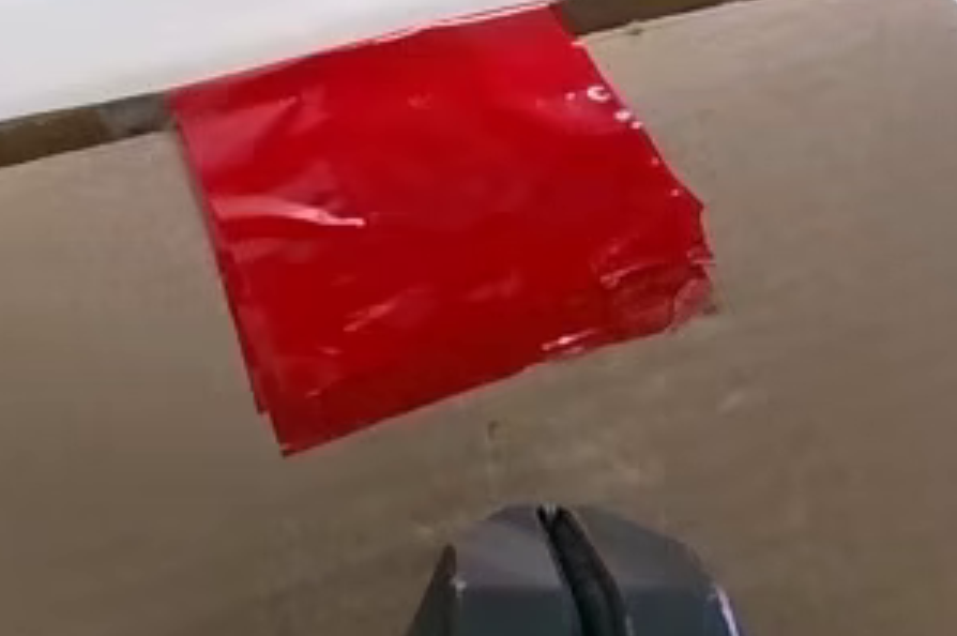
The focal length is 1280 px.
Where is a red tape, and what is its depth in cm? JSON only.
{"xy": [441, 210], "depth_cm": 12.6}
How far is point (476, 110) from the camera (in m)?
0.133
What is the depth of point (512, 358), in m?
0.117
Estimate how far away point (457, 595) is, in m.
0.075
